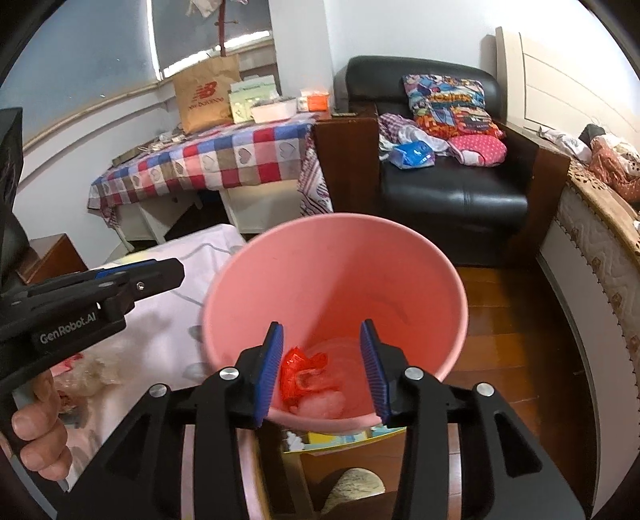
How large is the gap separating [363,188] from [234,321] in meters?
0.623

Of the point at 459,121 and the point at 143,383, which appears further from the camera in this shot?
the point at 459,121

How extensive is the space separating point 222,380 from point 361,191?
740 millimetres

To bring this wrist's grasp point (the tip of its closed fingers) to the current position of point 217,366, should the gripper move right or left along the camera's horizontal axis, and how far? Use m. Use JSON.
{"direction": "left", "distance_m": 0.074}

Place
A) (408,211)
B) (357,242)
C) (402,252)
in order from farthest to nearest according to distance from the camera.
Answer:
(408,211)
(357,242)
(402,252)

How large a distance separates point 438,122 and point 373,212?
0.479 meters

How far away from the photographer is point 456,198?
67.4cm

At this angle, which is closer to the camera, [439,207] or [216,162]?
[439,207]

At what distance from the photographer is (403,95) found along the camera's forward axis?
0.896 metres

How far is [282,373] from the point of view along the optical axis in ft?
1.044

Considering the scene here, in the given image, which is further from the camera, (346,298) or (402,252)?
(346,298)

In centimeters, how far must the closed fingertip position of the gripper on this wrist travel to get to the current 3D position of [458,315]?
11.2

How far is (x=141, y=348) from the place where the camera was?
208mm

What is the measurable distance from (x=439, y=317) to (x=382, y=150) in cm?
70.3

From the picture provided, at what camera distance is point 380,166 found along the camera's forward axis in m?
0.736

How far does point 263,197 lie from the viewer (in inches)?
36.44

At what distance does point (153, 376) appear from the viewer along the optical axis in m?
0.184

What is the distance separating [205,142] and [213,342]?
0.832m

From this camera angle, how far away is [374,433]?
0.979 feet

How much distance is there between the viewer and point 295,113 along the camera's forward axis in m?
0.894

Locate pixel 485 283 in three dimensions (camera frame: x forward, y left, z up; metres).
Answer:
(0.807, -0.642, -0.078)

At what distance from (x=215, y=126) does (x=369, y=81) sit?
78.5 centimetres

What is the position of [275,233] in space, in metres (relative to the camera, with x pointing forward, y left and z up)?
(0.273, 0.051, 0.035)

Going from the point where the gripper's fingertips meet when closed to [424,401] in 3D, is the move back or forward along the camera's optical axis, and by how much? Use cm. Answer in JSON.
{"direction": "back", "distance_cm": 6.6}

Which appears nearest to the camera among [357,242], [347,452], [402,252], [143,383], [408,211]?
[143,383]

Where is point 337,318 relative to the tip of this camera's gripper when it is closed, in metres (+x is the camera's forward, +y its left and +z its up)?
(0.253, -0.024, -0.049)

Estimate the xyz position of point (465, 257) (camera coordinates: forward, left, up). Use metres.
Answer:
(0.841, -0.559, 0.024)
